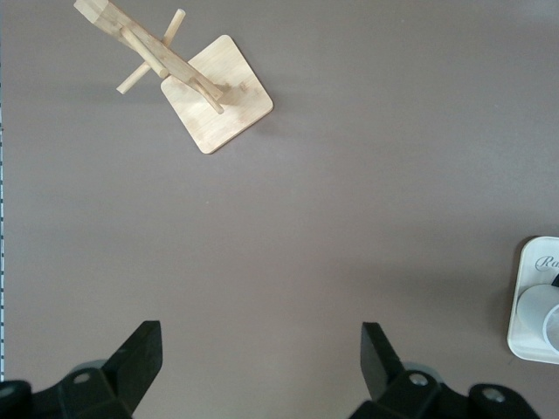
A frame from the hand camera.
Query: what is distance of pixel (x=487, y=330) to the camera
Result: around 60.4 centimeters
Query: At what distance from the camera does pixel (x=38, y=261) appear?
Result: around 72.1 centimeters
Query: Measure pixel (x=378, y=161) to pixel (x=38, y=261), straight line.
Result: around 73.2 centimeters
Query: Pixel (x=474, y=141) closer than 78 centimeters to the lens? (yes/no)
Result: yes
